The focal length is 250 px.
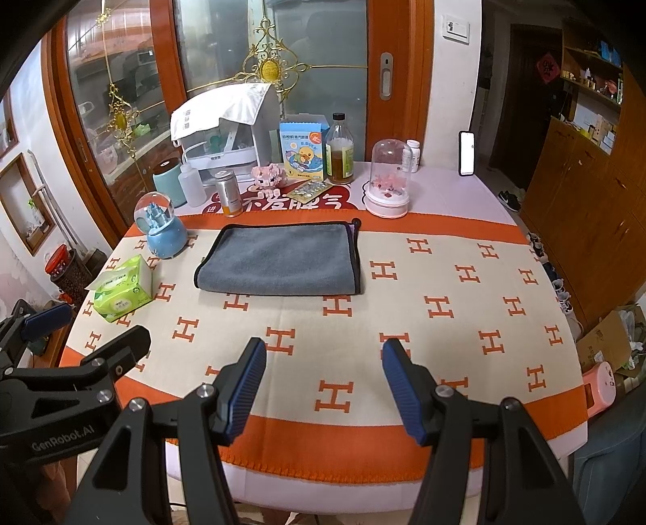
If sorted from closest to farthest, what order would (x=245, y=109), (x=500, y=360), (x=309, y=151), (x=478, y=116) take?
(x=500, y=360) < (x=245, y=109) < (x=309, y=151) < (x=478, y=116)

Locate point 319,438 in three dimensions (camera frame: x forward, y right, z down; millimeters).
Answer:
(267, -6, 205)

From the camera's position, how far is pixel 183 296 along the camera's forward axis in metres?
0.420

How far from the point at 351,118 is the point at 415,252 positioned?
1.702 feet

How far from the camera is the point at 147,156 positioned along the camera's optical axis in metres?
0.807

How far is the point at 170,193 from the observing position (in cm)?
59.3

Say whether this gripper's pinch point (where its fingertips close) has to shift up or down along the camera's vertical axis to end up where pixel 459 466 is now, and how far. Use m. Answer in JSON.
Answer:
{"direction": "down", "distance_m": 0.018}

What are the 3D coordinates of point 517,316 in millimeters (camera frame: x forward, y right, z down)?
(355, 365, 74)

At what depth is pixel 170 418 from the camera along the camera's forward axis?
0.219ft

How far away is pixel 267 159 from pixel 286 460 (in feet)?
2.397

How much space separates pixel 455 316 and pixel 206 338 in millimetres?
414

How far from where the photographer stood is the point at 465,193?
62.5 cm

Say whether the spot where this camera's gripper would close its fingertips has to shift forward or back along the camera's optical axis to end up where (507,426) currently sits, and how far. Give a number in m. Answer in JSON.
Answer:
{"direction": "back", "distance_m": 0.073}

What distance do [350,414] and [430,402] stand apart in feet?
0.815

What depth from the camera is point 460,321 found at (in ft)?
1.192

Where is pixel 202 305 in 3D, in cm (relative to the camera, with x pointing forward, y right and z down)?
(40.5, -21.8, 5.0)

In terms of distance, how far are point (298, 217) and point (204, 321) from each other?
1.016 feet

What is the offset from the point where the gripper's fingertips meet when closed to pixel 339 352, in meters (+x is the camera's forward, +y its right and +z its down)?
(0.216, 0.022, 0.071)

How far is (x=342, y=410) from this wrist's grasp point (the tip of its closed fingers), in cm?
21.4

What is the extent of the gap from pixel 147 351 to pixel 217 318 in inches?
11.16

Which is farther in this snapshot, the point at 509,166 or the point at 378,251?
the point at 509,166

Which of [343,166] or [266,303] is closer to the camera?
[266,303]

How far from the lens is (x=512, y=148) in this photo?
198.3cm

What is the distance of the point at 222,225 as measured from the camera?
1.804ft

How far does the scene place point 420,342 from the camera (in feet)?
1.140

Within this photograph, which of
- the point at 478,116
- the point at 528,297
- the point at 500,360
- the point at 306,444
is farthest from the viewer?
the point at 478,116

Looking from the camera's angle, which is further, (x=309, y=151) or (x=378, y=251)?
(x=309, y=151)
